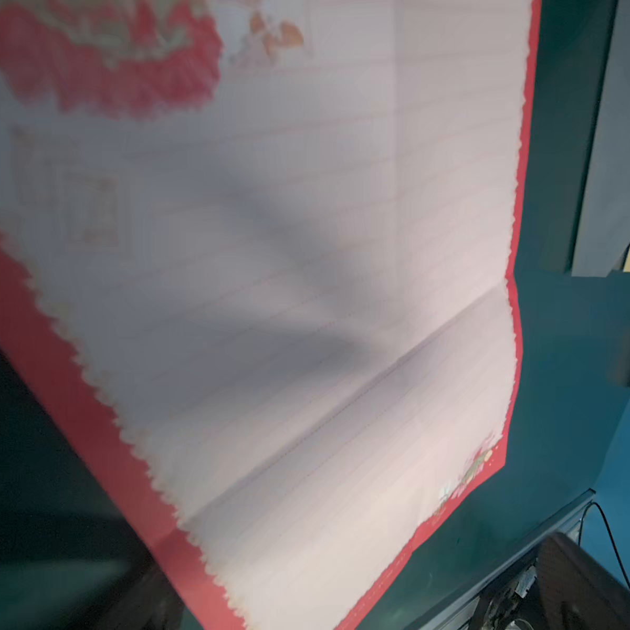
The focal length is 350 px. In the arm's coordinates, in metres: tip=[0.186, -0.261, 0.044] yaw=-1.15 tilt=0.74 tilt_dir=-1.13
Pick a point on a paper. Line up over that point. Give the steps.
Paper: pixel (239, 174)
Going straight down, the gripper lands at: (303, 469)
Gap right in the image ~ -0.009 m
Gap up in the image ~ 0.083 m
Image right, in the arm's axes = (cos(yaw), sin(yaw)) = (cos(-1.15), sin(-1.15)) = (0.408, -0.913)
Image up, in the arm's axes = (-sin(yaw), cos(yaw)) = (0.913, 0.408)
Move = gap right * image right + gap up * image up = -0.009 * (0.408, -0.913) + 0.083 * (0.913, 0.408) = (0.072, 0.042) m
New position = tip + move = (0.186, -0.261) + (0.072, 0.042) = (0.258, -0.219) m
Distance to move = sqrt(0.072**2 + 0.042**2) = 0.083 m
Lined up before moving (within 0.02 m)? 0.083 >= 0.02, so no
